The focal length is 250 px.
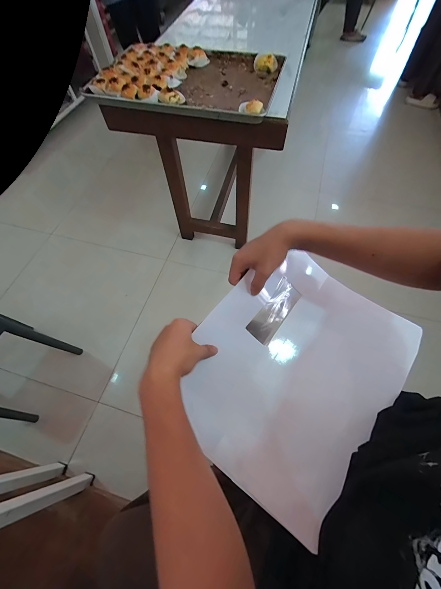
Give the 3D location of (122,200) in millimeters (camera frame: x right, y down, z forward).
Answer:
(-922, -885, 2314)

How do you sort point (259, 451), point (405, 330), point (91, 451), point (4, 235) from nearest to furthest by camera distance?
point (259, 451)
point (405, 330)
point (91, 451)
point (4, 235)

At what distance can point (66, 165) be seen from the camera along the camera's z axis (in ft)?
6.680

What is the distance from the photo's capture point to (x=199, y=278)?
1.318 metres

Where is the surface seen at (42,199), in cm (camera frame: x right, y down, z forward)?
(-146.0, -77.5, 201.1)

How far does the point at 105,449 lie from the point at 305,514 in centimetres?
96.4

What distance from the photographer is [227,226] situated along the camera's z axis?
1378 mm

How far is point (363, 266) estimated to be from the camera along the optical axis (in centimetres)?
35.6

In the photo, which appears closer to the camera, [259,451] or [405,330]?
[259,451]

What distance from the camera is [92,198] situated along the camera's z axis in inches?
87.61

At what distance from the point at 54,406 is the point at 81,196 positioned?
181.4cm

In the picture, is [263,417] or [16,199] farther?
[16,199]

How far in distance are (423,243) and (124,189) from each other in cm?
243.6

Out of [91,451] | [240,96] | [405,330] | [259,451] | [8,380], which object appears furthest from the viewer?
[8,380]

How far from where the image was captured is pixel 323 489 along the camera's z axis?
34.6 cm

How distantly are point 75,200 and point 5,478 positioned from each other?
6.848 feet

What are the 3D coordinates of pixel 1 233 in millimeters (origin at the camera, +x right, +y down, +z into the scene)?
(-1626, -453, 1823)

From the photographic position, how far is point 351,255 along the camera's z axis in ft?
1.140

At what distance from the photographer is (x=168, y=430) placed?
25.4 cm

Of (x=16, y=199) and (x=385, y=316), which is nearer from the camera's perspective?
(x=385, y=316)

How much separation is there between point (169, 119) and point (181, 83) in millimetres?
153

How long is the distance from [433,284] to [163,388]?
15.02 inches

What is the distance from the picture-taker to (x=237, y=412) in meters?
0.401
